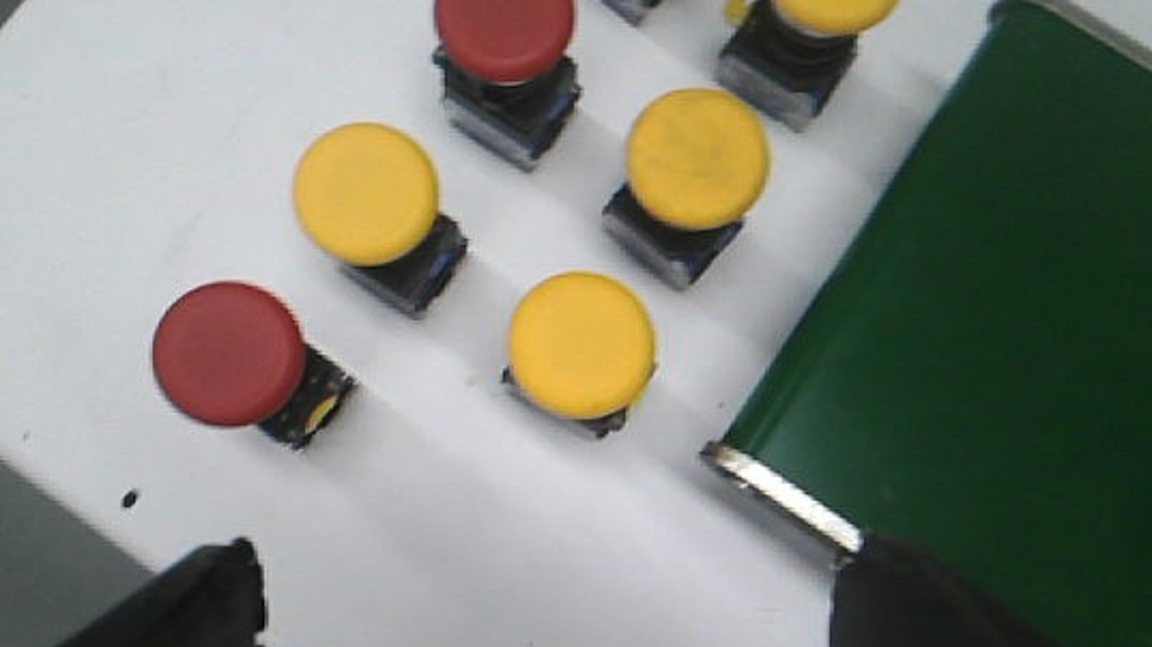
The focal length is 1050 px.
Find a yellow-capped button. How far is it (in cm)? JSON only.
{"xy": [366, 185], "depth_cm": 27.3}
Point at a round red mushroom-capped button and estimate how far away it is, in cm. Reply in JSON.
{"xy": [228, 342], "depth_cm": 26.8}
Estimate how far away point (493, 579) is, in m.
0.33
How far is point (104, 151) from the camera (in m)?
0.35
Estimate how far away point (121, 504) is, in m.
0.34
